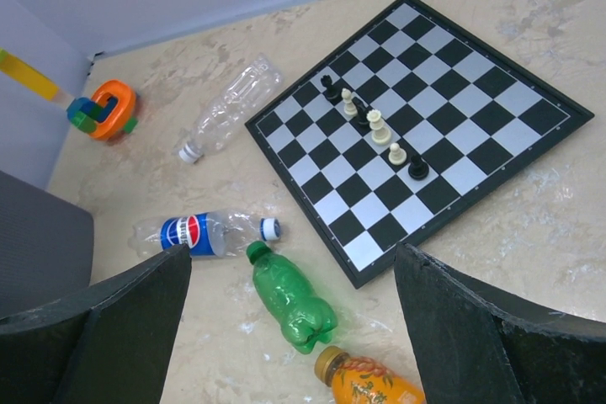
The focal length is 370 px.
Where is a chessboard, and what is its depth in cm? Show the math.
Pixel: (467, 92)
Endpoints: (299, 203), (501, 54)
Size in the image = √((501 − 299)² + (203 − 54)²) = 251 px
True size ≈ 31.3 cm
Depth = focal length × true size / size in the image = 370 × 31.3 / 251 = 46.1 cm
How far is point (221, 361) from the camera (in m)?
0.478
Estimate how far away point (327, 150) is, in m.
0.499
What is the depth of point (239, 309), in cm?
49.4
